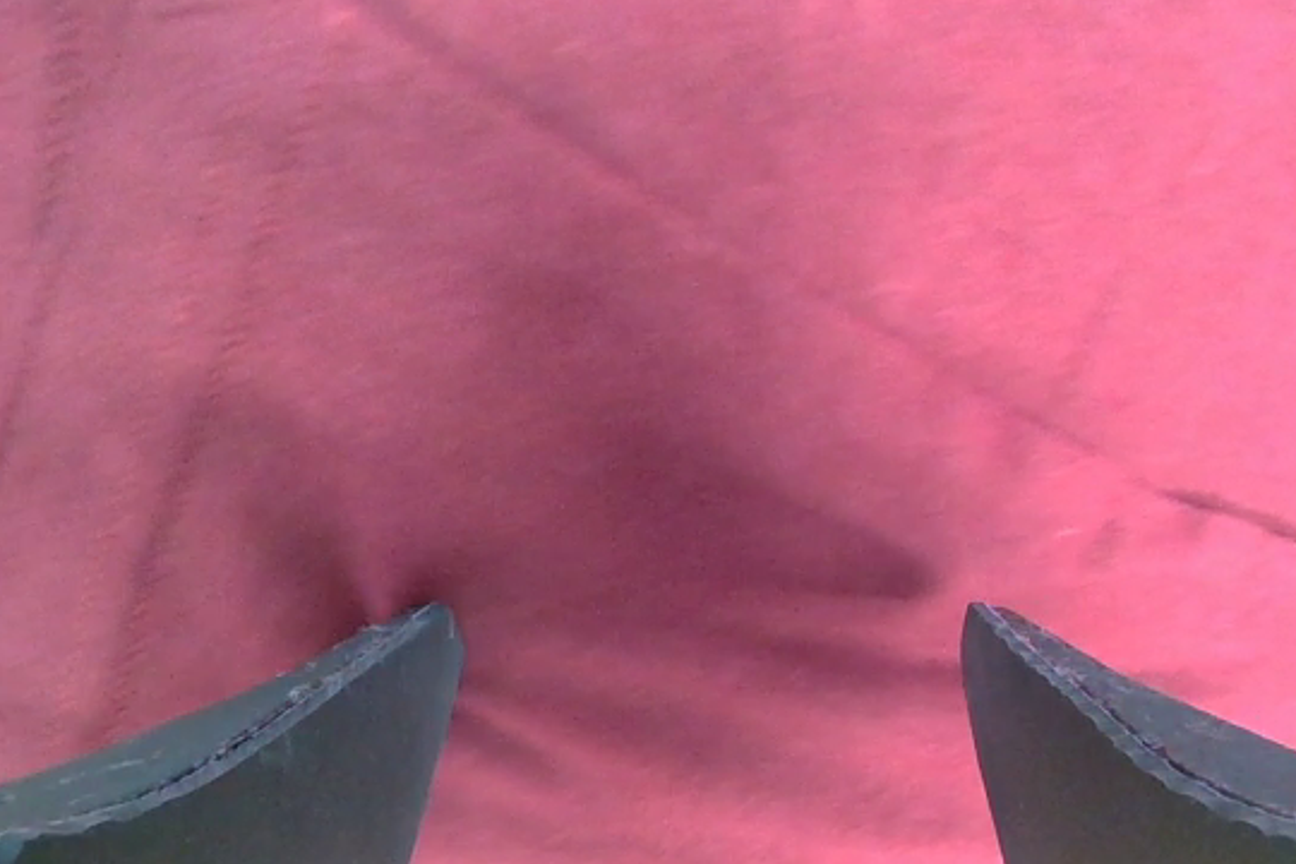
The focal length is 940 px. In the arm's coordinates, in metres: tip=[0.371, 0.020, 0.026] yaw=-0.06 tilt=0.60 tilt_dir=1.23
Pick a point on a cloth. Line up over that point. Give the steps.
Cloth: at (738, 246)
Where the gripper would land: (698, 602)
Gap right in the image ≈ 0.007 m
Gap up in the image ≈ 0.057 m
Image right, in the arm's axes = (cos(yaw), sin(yaw)) = (cos(-0.06), sin(-0.06)) = (0.998, -0.060)
Image up, in the arm's axes = (-sin(yaw), cos(yaw)) = (0.060, 0.998)
Move = gap right * image right + gap up * image up = 0.007 * (0.998, -0.060) + 0.057 * (0.060, 0.998) = (0.010, 0.056) m
Goal = tip + move = (0.371, 0.020) + (0.010, 0.056) = (0.381, 0.076) m
Length of the move = sqrt(0.010^2 + 0.056^2) = 0.057 m
Already lined up (within 0.02 m)? 0.057 >= 0.02, so no
